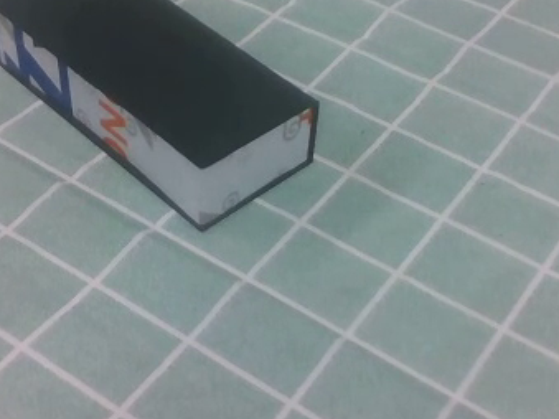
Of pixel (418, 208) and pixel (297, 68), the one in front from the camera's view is pixel (418, 208).
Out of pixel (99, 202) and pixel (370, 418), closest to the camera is pixel (370, 418).
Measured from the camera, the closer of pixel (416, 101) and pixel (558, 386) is pixel (558, 386).
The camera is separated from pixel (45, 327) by 393 millimeters.
